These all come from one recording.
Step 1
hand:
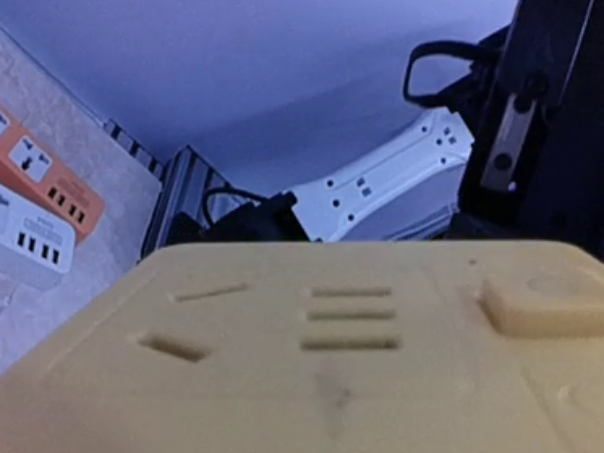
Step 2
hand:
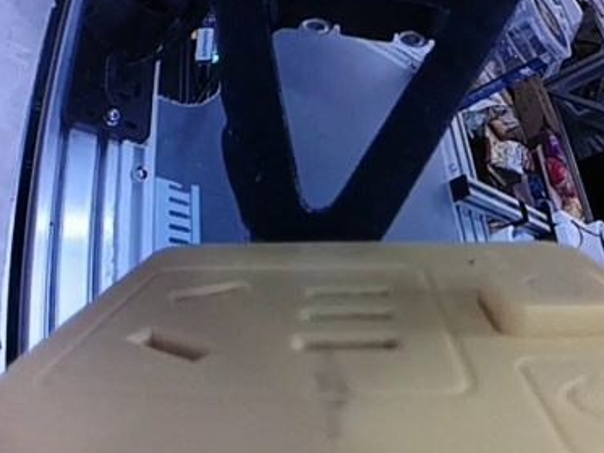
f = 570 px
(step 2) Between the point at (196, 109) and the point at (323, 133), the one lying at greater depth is the point at (323, 133).
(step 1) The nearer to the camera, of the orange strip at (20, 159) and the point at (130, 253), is the orange strip at (20, 159).
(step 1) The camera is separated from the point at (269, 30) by 0.592 meters.
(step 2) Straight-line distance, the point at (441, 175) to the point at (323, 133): 0.215 meters.
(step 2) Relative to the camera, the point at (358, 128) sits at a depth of 0.637 meters.
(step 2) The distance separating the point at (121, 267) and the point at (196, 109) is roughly 0.163 meters.
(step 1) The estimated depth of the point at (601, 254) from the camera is 0.156 meters.
